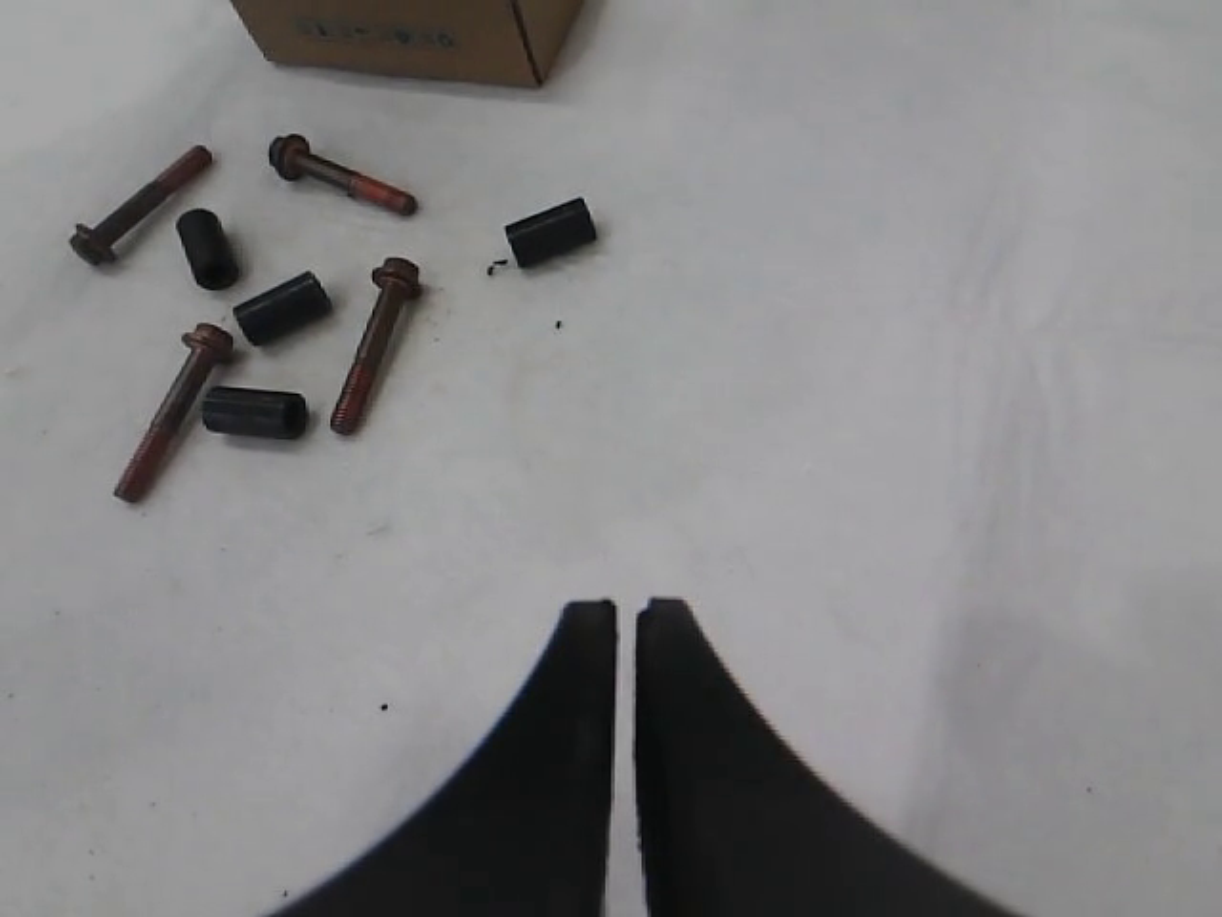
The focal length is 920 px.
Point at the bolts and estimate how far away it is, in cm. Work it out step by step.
Location: (373, 344)
Endpoints: (353, 432), (403, 259)
Size in pixels = √((403 − 353)² + (432 − 259)²) = 180 px
Actual size ≈ 7.2 cm
Depth = focal length × actual size / size in pixels = 920 × 7.2 / 180 = 36.8 cm
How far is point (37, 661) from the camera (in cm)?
32.9
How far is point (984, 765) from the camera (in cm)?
26.3
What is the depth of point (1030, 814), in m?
0.255
